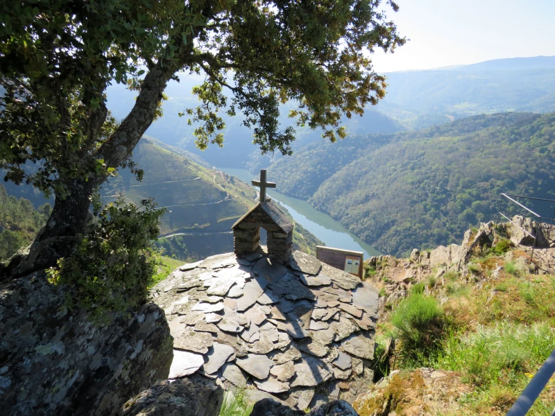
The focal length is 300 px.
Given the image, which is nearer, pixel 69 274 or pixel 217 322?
pixel 69 274

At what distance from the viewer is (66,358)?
2.66 m

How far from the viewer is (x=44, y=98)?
2.23 meters

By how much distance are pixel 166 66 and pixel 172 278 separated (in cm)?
525

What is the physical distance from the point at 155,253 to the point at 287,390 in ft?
10.5

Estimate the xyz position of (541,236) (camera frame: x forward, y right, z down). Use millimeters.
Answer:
(8781, 7656, 815)

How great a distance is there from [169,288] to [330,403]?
18.7ft

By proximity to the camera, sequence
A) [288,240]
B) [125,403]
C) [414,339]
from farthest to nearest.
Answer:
[288,240]
[414,339]
[125,403]

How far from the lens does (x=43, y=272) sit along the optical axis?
292 cm

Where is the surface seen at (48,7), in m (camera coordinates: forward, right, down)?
(1.79, -1.35, -1.19)

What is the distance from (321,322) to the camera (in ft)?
21.9

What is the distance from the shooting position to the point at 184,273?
328 inches

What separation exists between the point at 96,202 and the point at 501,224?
11.6m

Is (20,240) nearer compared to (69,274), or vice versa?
(69,274)

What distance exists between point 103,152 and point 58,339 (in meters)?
3.05

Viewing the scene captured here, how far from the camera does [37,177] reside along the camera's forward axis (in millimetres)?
2613

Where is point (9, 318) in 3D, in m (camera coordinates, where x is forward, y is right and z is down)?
(2.50, -2.21, 0.91)

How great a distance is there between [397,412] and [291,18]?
6529mm

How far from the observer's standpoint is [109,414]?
111 inches

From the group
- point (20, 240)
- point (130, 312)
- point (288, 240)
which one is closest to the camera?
point (130, 312)

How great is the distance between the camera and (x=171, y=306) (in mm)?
6676

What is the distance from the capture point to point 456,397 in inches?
130

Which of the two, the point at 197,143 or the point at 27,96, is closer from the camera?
the point at 27,96
